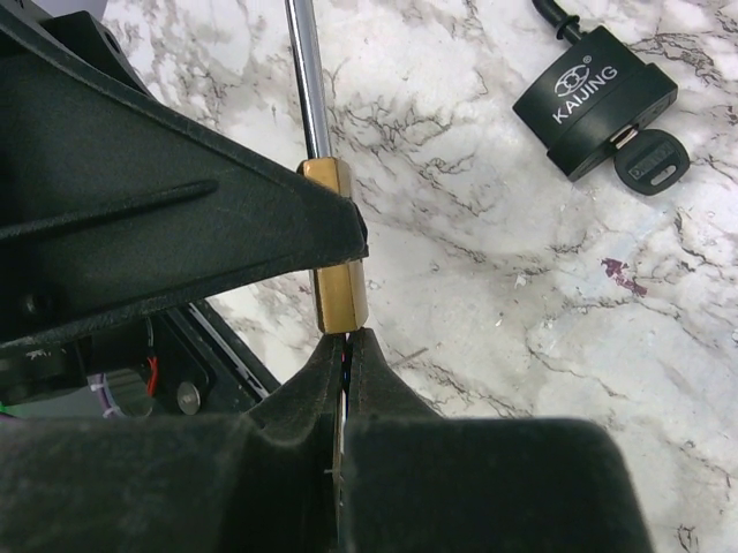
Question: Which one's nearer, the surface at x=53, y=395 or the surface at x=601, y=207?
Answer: surface at x=601, y=207

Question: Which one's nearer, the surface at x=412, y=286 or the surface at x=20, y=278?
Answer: surface at x=20, y=278

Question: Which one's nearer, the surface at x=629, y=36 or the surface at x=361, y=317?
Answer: surface at x=361, y=317

